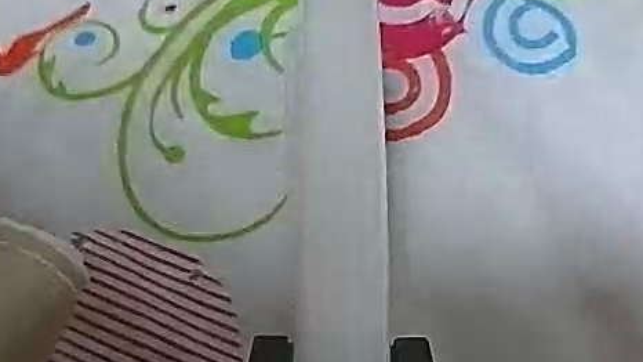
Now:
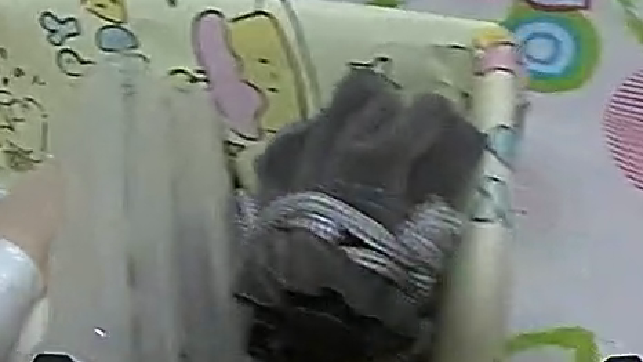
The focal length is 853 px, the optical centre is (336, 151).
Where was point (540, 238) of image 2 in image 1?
out of view
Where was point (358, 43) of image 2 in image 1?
out of view
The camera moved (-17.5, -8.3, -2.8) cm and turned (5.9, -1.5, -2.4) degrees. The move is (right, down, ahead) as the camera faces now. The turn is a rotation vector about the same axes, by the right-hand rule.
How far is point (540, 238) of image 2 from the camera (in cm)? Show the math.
In image 1: out of view, so can't triangulate
Estimated depth ≈ 28.2 cm
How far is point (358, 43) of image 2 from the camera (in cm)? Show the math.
In image 1: out of view, so can't triangulate
Estimated depth ≈ 21.1 cm
